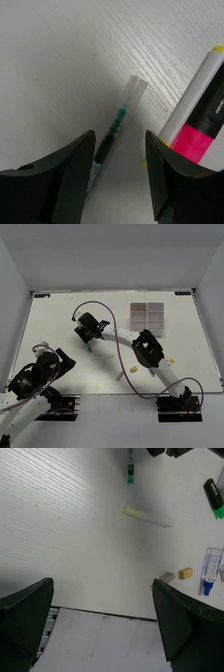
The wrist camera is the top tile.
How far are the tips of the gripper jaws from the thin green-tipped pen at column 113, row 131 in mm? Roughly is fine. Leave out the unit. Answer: 13
